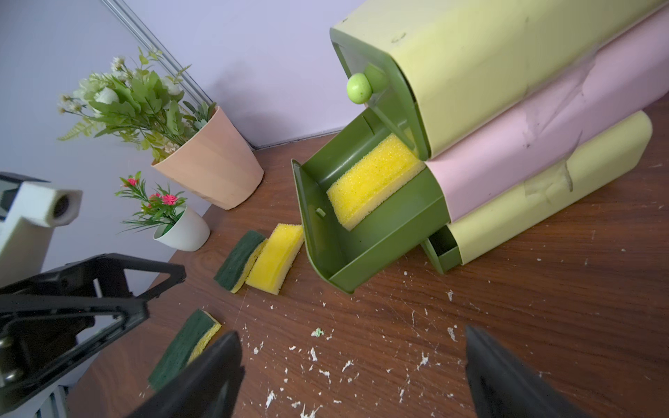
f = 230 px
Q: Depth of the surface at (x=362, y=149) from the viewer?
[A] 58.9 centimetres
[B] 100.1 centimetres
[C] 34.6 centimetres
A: C
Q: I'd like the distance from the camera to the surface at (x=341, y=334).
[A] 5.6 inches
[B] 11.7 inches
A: B
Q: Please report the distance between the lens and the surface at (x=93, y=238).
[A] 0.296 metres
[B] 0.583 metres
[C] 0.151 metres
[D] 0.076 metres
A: B
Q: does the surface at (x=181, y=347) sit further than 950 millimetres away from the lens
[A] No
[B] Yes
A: A
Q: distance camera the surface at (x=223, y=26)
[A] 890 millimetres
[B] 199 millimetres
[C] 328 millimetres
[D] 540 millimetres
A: D
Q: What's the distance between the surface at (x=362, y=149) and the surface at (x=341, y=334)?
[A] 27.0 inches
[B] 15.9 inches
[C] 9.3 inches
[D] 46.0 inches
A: C
